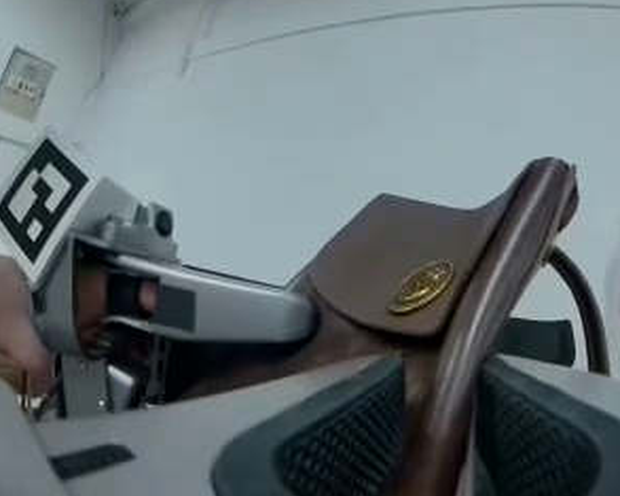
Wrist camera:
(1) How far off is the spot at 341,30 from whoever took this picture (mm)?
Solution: Close to 1256 mm.
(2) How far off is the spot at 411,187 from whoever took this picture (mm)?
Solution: Close to 1008 mm.
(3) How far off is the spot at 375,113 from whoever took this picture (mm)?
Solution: Close to 1114 mm.
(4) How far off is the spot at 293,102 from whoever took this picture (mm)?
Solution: Close to 1361 mm.
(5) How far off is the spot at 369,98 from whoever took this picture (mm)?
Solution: Close to 1136 mm.
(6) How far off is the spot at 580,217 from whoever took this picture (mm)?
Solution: Close to 686 mm.
